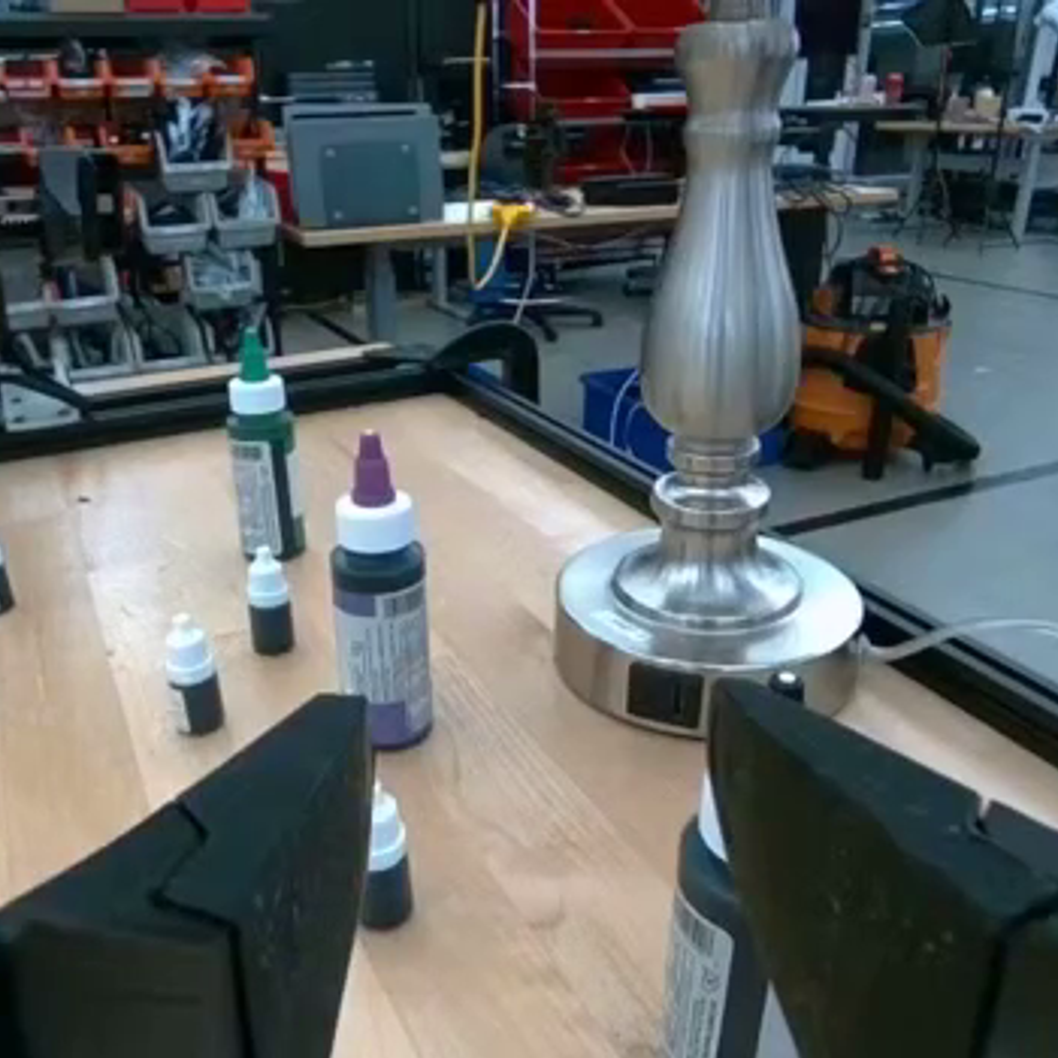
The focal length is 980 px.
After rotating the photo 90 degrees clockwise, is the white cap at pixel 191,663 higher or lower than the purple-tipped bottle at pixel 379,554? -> higher
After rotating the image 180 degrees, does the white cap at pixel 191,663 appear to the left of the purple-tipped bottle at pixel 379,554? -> no
